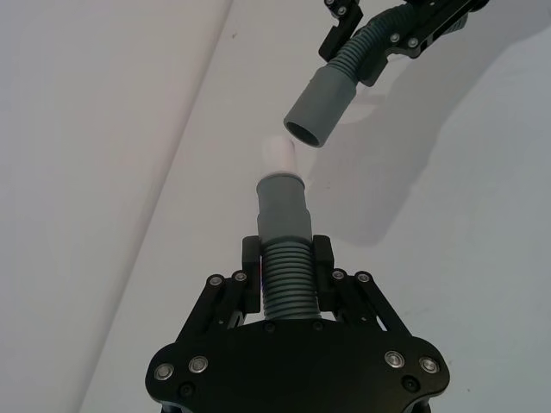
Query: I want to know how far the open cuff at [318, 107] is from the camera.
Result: 17.1 cm
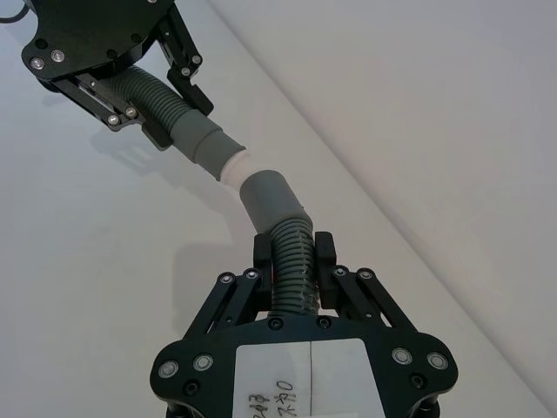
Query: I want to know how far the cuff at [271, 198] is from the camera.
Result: 17.0 cm
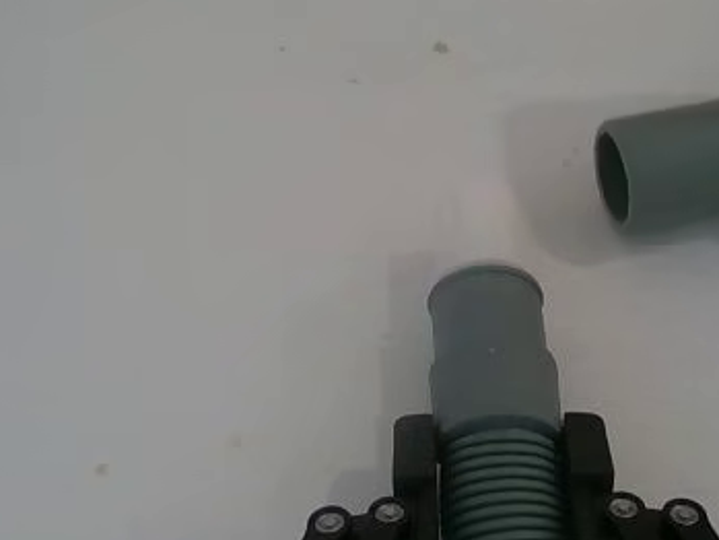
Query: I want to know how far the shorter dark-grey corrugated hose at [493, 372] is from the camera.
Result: 15.0 cm
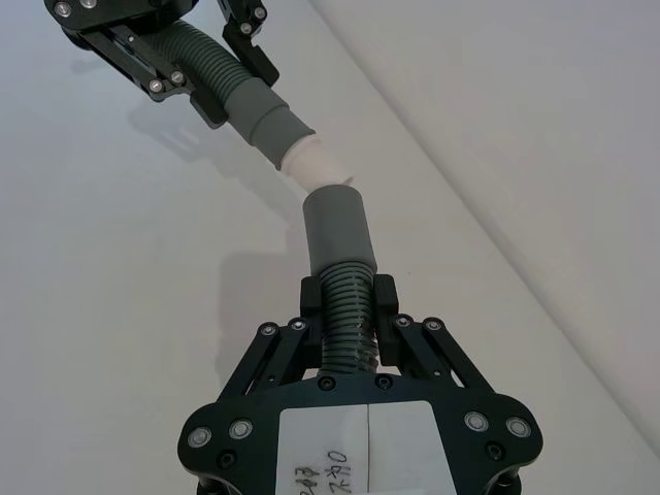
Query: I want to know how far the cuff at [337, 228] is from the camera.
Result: 17.2 cm
